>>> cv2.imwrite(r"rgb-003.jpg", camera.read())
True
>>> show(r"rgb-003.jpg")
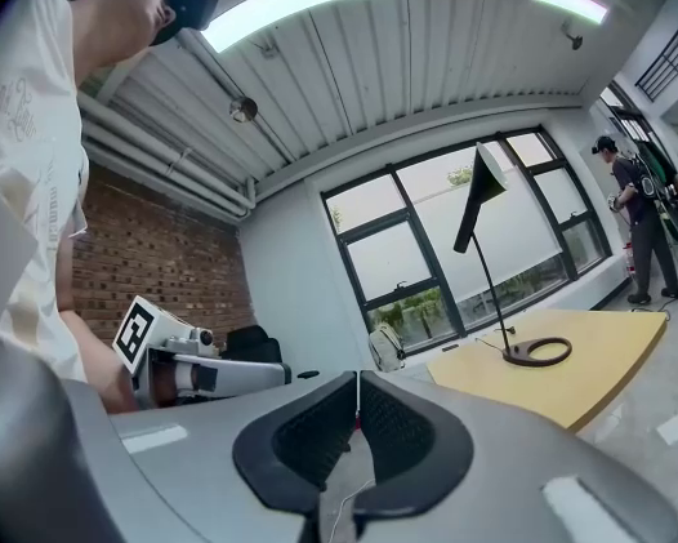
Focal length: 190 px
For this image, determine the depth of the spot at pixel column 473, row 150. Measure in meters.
2.02 meters
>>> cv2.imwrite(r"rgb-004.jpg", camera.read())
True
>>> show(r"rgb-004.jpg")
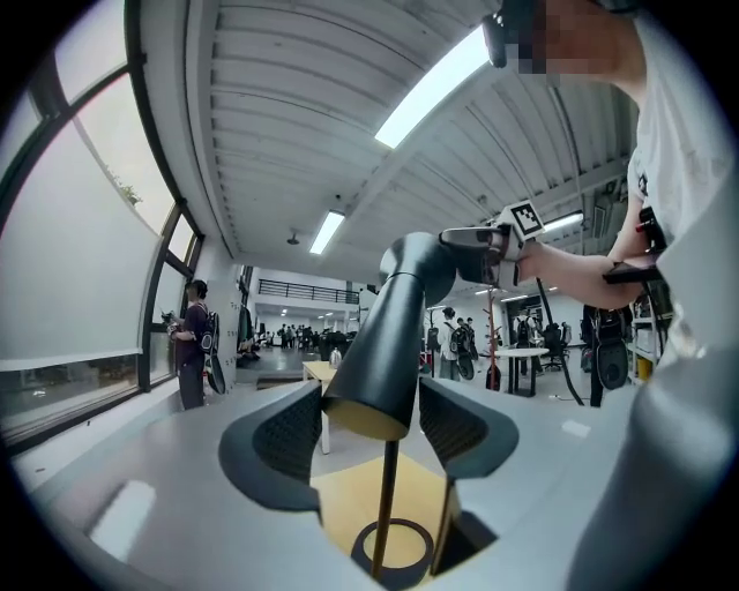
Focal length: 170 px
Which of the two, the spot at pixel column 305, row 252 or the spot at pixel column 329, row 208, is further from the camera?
The spot at pixel column 305, row 252
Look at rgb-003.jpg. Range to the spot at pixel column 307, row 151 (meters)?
2.11 meters
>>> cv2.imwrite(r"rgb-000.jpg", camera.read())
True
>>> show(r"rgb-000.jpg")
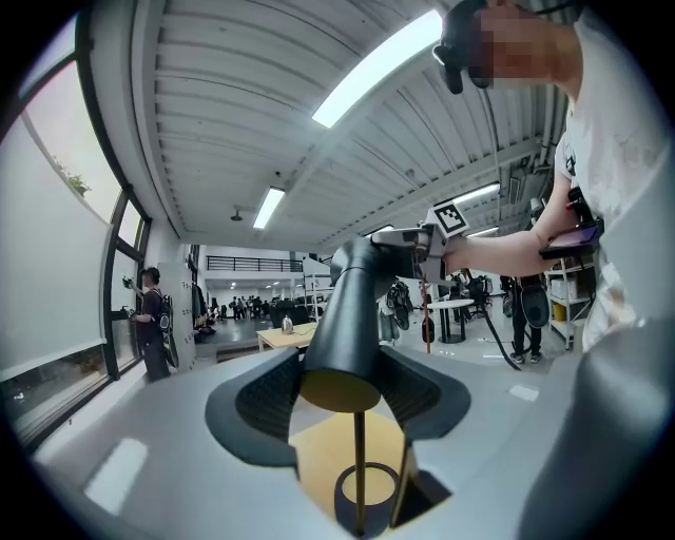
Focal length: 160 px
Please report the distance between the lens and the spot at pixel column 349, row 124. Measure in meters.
1.20 meters
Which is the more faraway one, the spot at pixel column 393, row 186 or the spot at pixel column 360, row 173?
The spot at pixel column 393, row 186
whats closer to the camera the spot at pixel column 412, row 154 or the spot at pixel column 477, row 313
The spot at pixel column 412, row 154
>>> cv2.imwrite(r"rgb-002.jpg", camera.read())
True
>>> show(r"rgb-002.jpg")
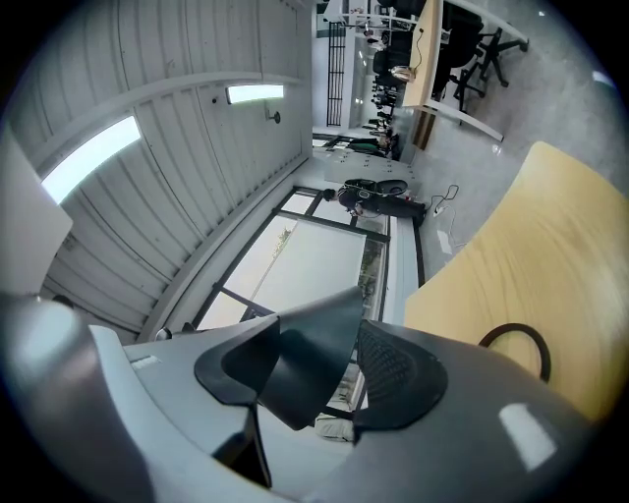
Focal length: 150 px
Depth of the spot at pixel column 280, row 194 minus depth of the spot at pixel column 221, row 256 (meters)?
0.96 meters
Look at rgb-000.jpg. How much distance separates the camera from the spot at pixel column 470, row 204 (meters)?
3.04 meters
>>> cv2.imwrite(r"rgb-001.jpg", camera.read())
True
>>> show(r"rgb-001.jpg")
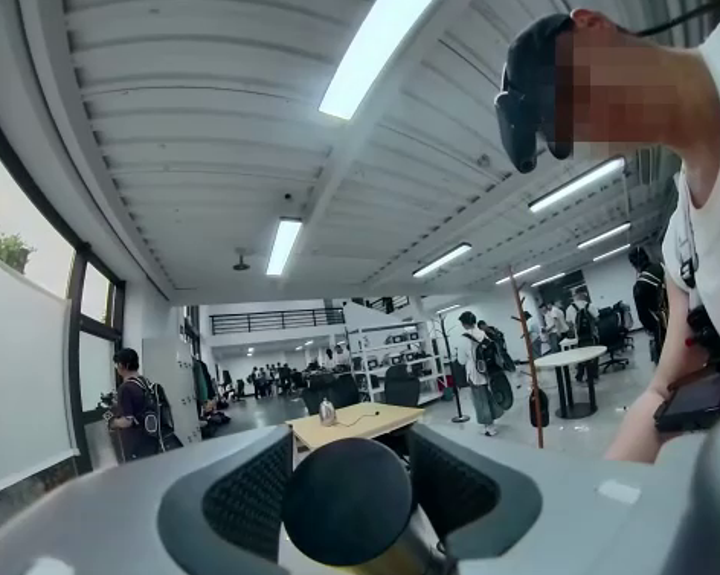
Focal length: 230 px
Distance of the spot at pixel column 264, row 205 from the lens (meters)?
2.20 meters
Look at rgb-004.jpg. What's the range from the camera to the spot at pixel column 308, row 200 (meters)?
2.18 meters
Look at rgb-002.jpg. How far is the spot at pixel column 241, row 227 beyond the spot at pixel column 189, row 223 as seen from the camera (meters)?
0.55 meters
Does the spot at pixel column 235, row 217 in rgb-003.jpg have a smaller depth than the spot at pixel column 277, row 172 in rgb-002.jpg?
Yes
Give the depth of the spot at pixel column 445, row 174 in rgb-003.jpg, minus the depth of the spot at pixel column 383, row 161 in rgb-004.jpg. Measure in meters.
0.50 meters
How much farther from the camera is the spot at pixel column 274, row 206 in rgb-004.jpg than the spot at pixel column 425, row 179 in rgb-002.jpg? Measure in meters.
0.60 meters
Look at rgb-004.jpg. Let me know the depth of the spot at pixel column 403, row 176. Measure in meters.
1.79 meters
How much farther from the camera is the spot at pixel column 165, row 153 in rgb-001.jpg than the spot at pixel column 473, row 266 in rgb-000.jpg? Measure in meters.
1.03 meters
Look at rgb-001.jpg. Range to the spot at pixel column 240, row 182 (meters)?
1.83 meters
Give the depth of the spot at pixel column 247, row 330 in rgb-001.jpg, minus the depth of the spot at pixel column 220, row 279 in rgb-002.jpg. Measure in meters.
3.28 meters
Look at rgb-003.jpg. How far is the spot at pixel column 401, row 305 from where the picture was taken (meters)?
2.06 meters
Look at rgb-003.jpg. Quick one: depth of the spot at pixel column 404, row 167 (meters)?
2.23 meters
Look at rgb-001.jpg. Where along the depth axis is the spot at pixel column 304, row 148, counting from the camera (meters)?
1.69 meters
